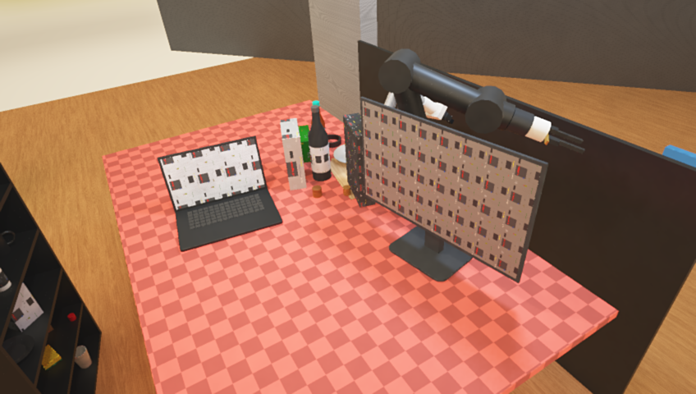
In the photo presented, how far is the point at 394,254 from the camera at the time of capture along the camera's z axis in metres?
1.335

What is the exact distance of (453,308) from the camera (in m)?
1.150

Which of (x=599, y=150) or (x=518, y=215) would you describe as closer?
(x=518, y=215)

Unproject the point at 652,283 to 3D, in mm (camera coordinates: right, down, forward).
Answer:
(972, 276, 1366)

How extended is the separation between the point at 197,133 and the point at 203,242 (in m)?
0.908

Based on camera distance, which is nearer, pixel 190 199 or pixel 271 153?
pixel 190 199

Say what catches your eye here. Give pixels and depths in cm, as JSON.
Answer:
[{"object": "laptop", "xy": [218, 192], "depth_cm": 160.3}, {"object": "box", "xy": [293, 153], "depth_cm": 158.2}, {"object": "bottle", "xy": [318, 148], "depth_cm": 162.4}, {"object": "monitor", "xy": [450, 193], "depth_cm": 115.3}]

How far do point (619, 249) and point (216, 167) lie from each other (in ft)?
4.667

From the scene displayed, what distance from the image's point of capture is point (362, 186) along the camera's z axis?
58.91 inches

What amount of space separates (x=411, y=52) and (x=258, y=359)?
0.973 m

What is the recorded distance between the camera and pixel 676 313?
6.730ft

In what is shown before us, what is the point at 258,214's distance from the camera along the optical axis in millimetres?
1529

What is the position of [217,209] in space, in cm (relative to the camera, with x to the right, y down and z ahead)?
(-47.9, 4.7, 156.7)

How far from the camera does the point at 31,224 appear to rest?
1.736 meters

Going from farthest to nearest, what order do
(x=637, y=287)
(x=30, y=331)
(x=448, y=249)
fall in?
(x=30, y=331)
(x=637, y=287)
(x=448, y=249)

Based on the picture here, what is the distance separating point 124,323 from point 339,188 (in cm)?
140.4

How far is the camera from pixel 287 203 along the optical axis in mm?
1594

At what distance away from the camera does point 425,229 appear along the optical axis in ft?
4.252
